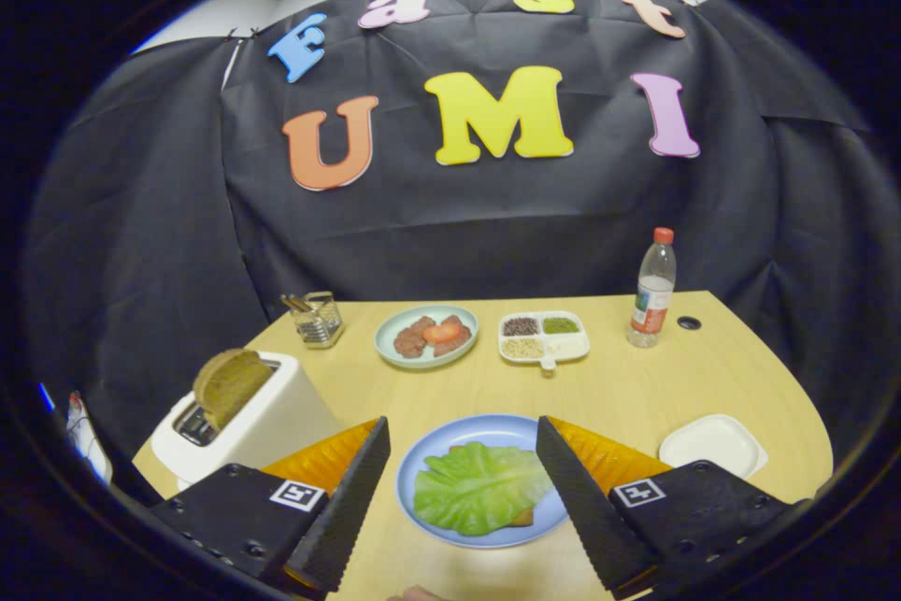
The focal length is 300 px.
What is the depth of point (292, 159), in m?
0.725
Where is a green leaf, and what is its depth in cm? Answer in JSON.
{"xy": [482, 482], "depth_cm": 25.4}
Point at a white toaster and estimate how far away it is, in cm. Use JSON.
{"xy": [282, 422], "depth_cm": 22.2}
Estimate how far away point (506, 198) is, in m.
0.754
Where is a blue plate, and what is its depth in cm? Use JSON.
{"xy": [490, 428], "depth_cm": 34.5}
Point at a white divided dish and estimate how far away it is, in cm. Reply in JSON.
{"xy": [564, 344], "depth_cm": 50.8}
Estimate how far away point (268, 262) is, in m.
0.868
